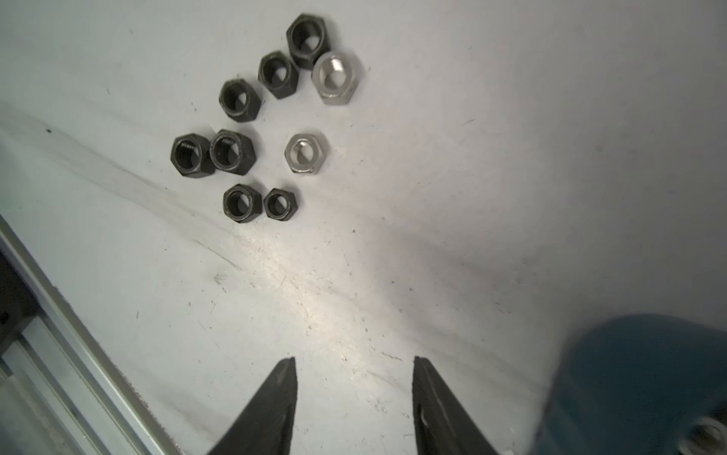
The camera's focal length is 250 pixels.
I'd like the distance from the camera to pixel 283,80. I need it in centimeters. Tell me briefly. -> Around 14.8 centimetres.
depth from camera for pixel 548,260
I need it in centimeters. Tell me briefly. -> Roughly 14.4 centimetres.
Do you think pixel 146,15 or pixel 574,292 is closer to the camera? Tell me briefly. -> Pixel 574,292.
